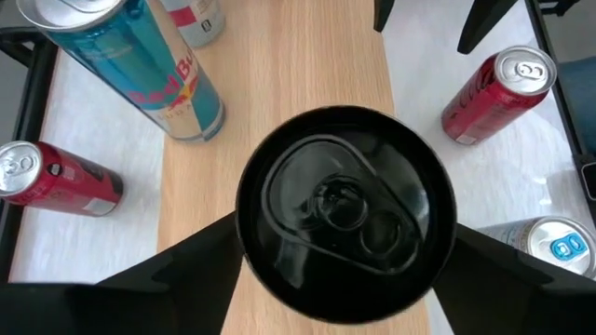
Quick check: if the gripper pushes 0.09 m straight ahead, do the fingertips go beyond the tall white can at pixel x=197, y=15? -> no
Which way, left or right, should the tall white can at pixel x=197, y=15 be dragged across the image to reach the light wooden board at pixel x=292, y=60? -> right
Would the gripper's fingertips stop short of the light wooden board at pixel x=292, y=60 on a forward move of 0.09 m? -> yes
